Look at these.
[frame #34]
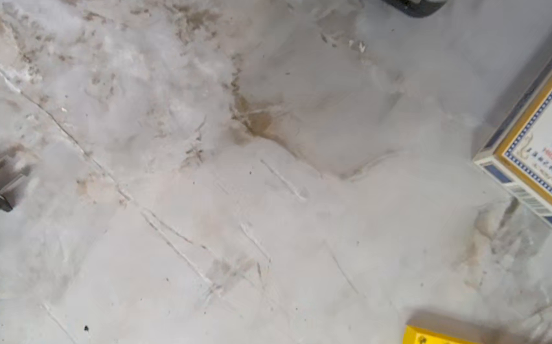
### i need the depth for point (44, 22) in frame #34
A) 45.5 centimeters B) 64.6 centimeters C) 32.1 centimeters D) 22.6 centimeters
D

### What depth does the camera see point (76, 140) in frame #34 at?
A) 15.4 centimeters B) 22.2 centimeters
B

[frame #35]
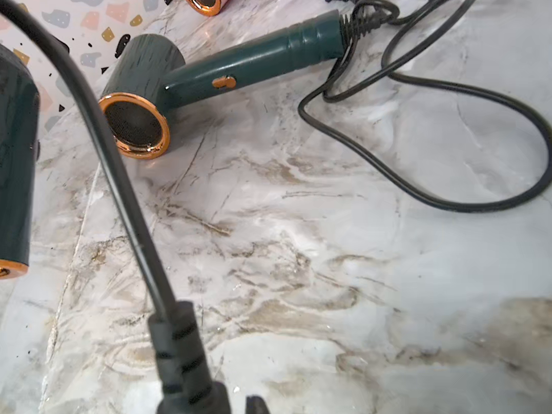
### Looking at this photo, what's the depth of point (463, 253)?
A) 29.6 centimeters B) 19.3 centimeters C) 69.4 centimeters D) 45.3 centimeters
B

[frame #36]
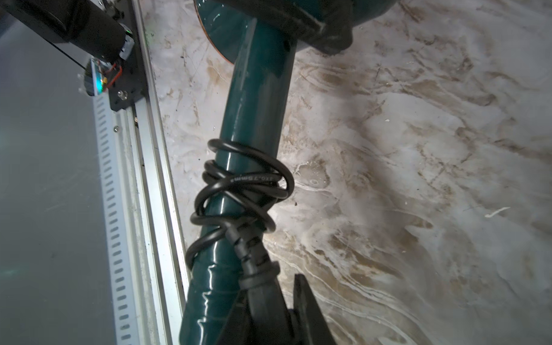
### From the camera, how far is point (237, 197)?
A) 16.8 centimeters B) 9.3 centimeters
B

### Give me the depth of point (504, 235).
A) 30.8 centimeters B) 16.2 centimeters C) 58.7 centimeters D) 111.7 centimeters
B

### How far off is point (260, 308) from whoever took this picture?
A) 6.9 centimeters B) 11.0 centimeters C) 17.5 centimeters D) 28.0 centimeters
A

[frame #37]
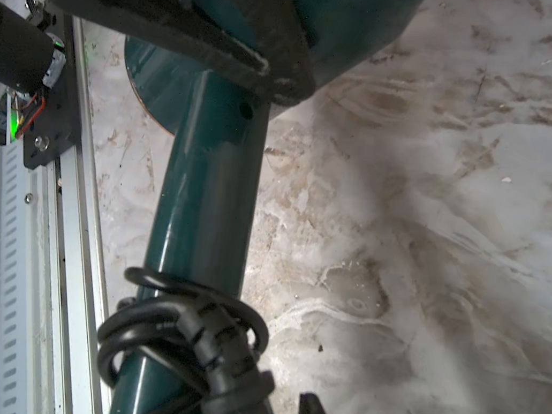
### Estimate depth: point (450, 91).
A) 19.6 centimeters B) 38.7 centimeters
A

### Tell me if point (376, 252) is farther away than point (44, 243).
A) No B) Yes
A

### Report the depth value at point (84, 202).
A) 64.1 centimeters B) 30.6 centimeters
B

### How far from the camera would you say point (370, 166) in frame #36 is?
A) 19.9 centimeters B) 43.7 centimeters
A

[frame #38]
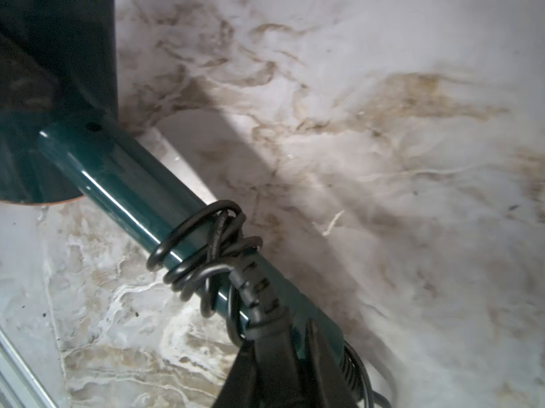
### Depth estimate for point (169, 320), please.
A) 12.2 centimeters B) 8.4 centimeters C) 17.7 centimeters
C

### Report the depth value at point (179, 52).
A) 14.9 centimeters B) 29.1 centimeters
A

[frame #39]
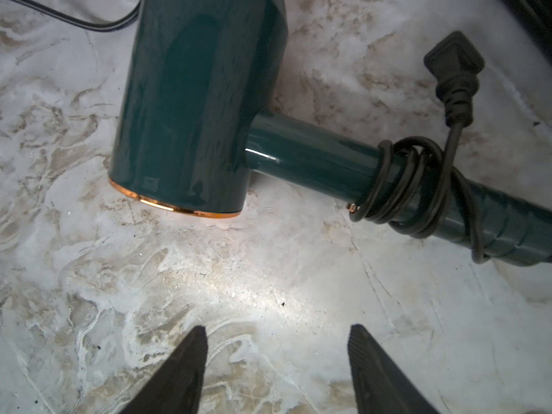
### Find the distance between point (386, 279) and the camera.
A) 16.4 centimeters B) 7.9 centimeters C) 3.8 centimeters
A

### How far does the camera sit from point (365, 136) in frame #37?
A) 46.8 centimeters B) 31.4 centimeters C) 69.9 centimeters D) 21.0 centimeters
D

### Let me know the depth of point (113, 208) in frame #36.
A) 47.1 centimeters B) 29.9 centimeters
B

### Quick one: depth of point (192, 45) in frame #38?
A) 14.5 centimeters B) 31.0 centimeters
A

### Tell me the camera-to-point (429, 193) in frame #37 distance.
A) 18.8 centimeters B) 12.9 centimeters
A

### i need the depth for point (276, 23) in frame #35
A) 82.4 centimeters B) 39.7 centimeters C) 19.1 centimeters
B

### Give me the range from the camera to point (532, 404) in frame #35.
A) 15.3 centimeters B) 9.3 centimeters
A

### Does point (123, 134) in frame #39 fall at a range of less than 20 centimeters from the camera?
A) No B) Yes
B

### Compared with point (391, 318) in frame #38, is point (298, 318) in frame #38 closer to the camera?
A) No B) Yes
B

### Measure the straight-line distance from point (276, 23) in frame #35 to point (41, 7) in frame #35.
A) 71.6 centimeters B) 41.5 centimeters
B

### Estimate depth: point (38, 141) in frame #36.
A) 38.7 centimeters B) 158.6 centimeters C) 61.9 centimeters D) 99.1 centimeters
A

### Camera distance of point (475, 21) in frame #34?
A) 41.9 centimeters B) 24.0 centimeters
B

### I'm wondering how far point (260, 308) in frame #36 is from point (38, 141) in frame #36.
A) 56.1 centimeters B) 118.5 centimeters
A

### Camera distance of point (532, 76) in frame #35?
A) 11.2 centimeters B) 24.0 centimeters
B

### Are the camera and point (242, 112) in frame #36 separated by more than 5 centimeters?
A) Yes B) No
A

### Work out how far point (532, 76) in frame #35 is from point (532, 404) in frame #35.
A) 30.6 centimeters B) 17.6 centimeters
B

